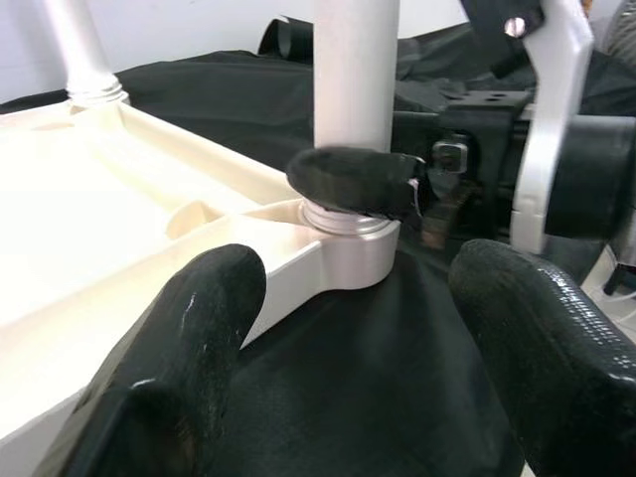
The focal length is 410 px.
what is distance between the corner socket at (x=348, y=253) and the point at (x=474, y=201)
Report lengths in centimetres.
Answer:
6.3 cm
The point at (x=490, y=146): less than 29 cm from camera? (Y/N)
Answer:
Y
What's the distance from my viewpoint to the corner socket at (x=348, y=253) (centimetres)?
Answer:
19.1 cm
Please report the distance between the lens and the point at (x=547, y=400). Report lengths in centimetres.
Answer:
6.3 cm
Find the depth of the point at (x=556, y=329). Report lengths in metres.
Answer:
0.063 m
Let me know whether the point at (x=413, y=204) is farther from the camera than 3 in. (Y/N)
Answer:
Y
